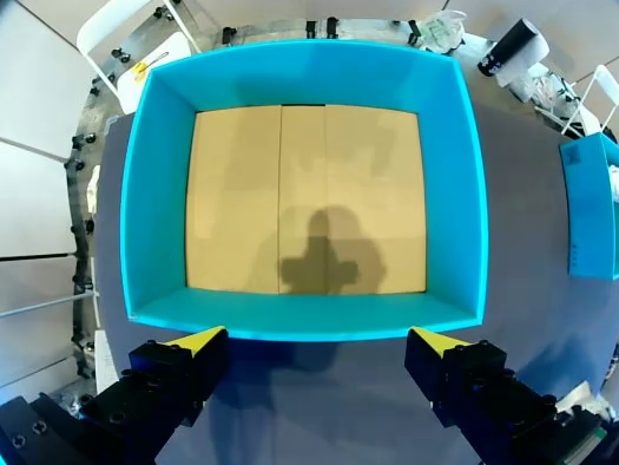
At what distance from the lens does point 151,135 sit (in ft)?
0.795

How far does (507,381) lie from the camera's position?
44mm

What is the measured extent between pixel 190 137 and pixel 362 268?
0.328 metres

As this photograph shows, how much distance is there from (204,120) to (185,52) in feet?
2.543

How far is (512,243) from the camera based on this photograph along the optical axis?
13.08 inches

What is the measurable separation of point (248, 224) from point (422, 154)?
0.905 feet

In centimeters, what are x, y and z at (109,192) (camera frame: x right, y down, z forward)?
(-38.9, -7.8, 36.3)

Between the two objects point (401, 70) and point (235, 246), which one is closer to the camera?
point (401, 70)

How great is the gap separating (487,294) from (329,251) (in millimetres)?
282

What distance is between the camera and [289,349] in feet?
1.116

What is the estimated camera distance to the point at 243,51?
8.44 inches

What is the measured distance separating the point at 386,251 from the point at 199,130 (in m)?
0.339

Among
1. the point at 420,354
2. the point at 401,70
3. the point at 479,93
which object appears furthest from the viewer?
the point at 479,93

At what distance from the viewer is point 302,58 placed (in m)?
0.235

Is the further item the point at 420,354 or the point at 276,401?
the point at 276,401

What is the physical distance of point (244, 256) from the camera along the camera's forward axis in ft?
1.119

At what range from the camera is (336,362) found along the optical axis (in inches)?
13.29

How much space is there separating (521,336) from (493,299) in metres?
0.140

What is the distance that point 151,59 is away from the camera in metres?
0.763

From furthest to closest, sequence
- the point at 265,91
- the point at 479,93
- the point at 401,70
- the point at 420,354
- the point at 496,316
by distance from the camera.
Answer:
the point at 479,93, the point at 496,316, the point at 265,91, the point at 401,70, the point at 420,354

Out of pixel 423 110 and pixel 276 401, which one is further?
pixel 276 401

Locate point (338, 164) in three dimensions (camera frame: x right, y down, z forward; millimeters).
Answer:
(41, -95, 339)

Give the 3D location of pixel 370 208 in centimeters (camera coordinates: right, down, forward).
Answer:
(8.4, -3.4, 33.6)
